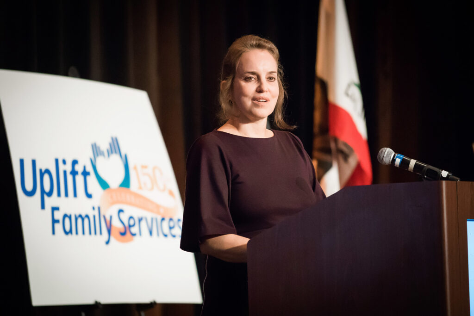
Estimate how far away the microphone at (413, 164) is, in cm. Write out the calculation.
Edge pixels: (378, 152), (459, 180)
Actual size across the line of sight ~ 20.8 cm
Apparent size = sqrt((459 - 378)**2 + (180 - 152)**2) = 86 px
Focal length ~ 2550 px
Distance = focal length * actual size / apparent size = 2550 * 20.8 / 86 = 616.7 cm
